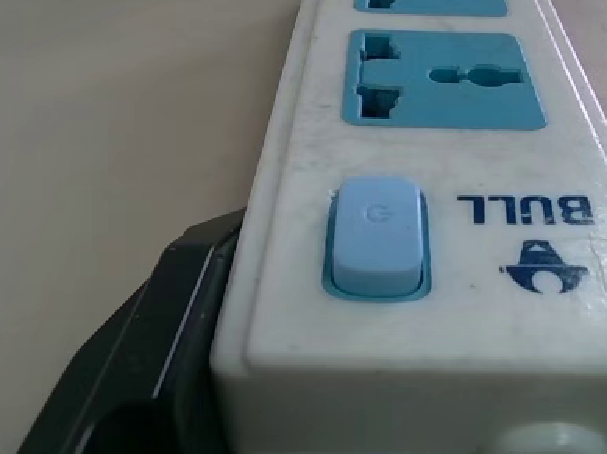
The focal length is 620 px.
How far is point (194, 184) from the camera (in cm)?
12.7
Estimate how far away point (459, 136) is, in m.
0.094
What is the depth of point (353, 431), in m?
0.071
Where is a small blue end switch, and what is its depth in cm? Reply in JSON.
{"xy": [378, 245], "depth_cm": 7.2}
